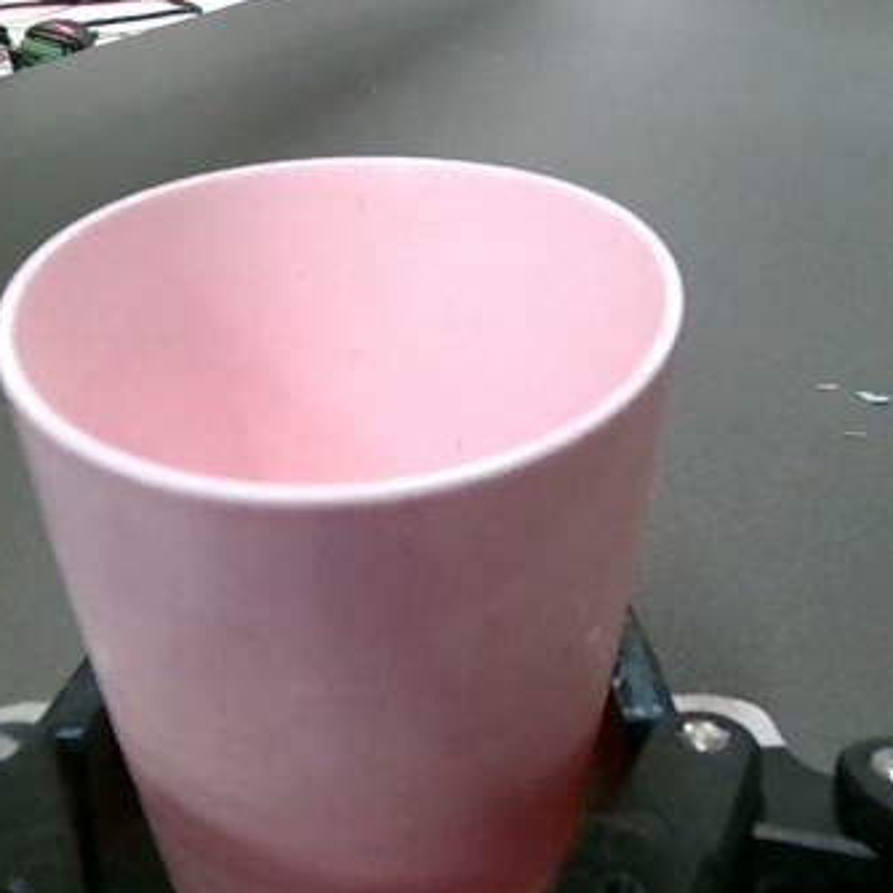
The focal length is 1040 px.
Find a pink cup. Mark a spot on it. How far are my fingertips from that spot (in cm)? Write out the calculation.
Where the fingertips would meet: pixel (383, 687), depth ≈ 16.4 cm
Pink cup: pixel (337, 403), depth ≈ 14.9 cm
Forward = object depth - fingertip depth = 14.9 - 16.4 = -1.5 cm
Right of the fingertips ≈ -0.6 cm
Down from the fingertips ≈ -4.7 cm
Total distance = √(forward² + right² + down²) = √((-1.5)² + (-0.6)² + (-4.7)²) = 5.0 cm
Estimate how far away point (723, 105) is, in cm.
51.2
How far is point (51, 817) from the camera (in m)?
0.10
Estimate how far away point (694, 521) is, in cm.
20.2
